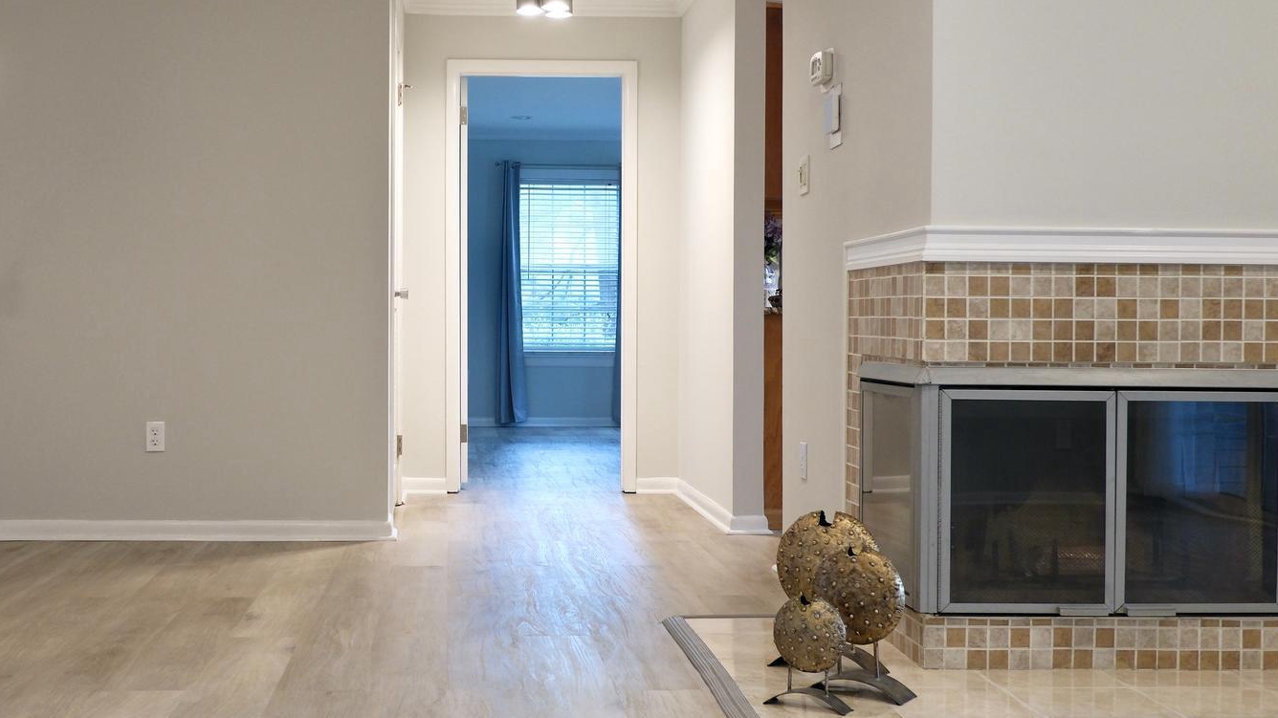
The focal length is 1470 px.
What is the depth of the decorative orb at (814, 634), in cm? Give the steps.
Edge pixels: (808, 598), (808, 672)
Physical size: about 15.4 cm
Size in pixels = 672 - 598 = 74 px
Distance = focal length * physical size / size in pixels = 1470 * 15.4 / 74 = 305.9 cm
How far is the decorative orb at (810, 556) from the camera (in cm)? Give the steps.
Edge pixels: (780, 584), (862, 522)
Physical size: about 24.0 cm
Size in pixels = sqrt((862 - 780)^2 + (584 - 522)^2) = 103 px
Distance = focal length * physical size / size in pixels = 1470 * 24.0 / 103 = 342.5 cm
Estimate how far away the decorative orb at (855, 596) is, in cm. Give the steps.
Edge pixels: (861, 550), (860, 645)
Physical size: about 20.7 cm
Size in pixels = sqrt((861 - 860)^2 + (645 - 550)^2) = 95 px
Distance = focal length * physical size / size in pixels = 1470 * 20.7 / 95 = 320.3 cm
